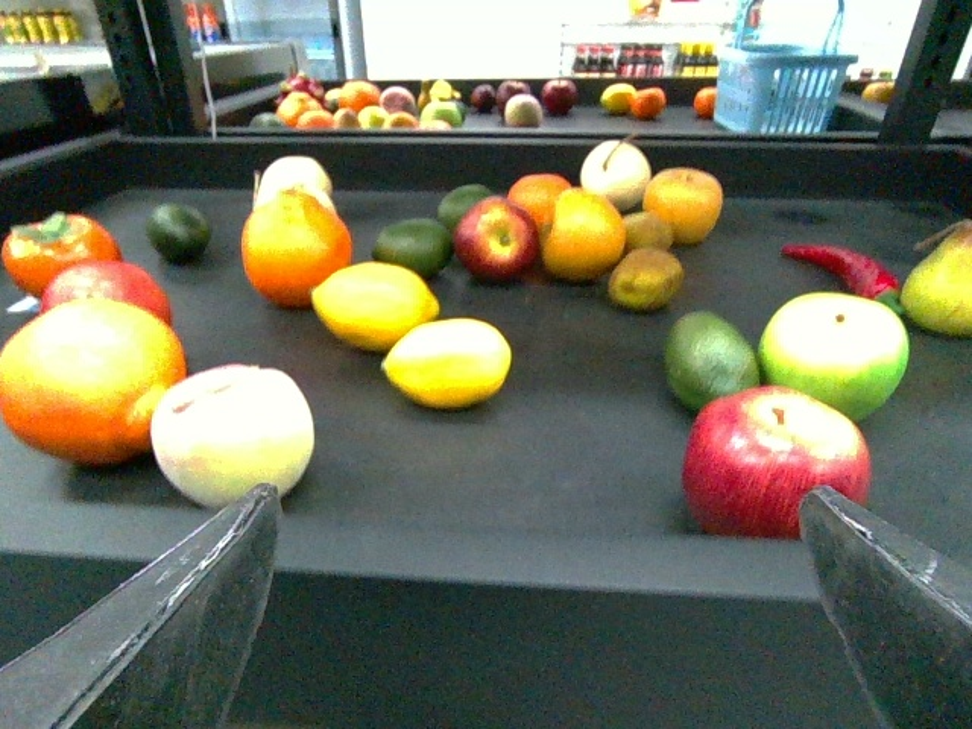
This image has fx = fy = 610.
Q1. If someone pokes the left side of the green apple at pixel (x=833, y=350) from the camera's perspective, does it slide closer or farther with respect to the lemon?
A1. farther

Q2. Which direction, left or right in the image, do you nudge the avocado to move it nearer the lemon?
A2. left

Q3. Which would a tape measure from the camera show a bigger reading for, the lemon or the red apple at pixel (x=773, y=454)?
A3. the lemon

Q4. From the camera's view, which side of the avocado faces away from the pale round fruit at pixel (x=231, y=433), right or left, so a sideways reach there won't hit the pale round fruit at pixel (x=231, y=433)?
A4. right

Q5. For the red apple at pixel (x=773, y=454) to come late in a sideways sweep across the picture, which side should the sweep start on, left or right?
A5. left

